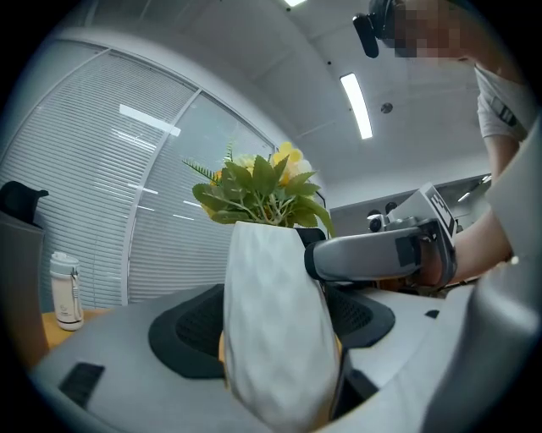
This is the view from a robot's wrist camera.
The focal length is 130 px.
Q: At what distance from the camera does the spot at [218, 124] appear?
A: 902 millimetres.
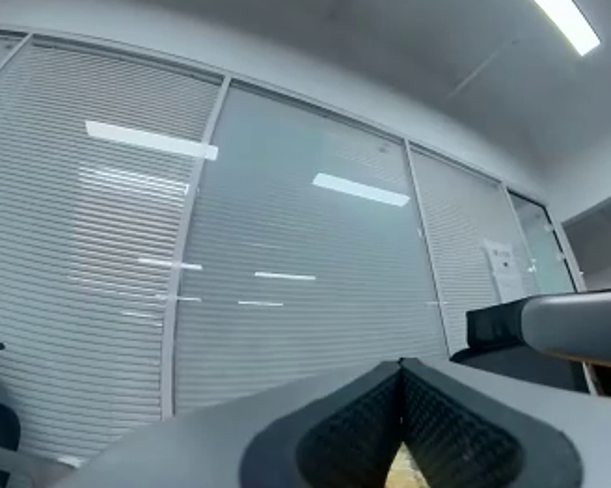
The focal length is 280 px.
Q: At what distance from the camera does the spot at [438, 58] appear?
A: 2027 millimetres.
